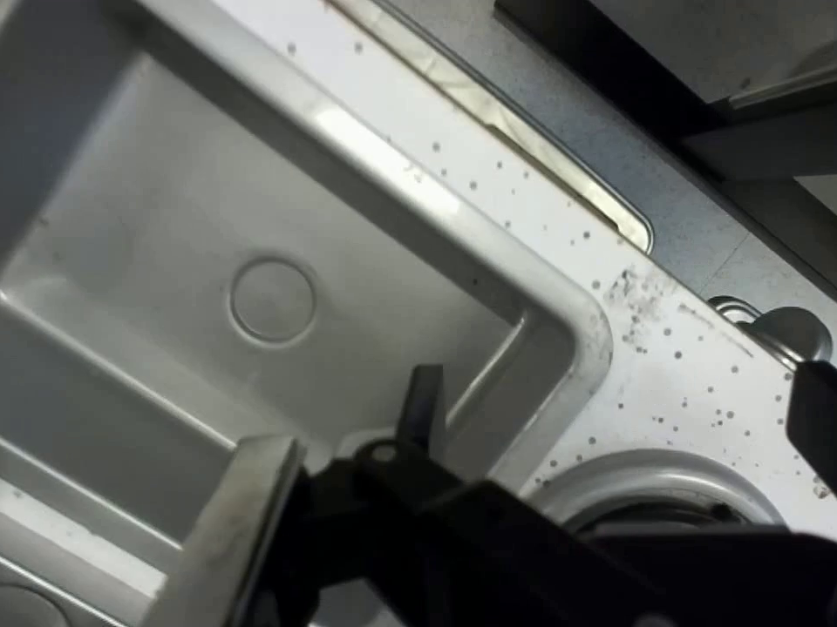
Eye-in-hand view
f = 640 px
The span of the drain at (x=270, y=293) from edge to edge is 40 mm.
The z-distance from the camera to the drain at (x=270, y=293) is 309 mm.
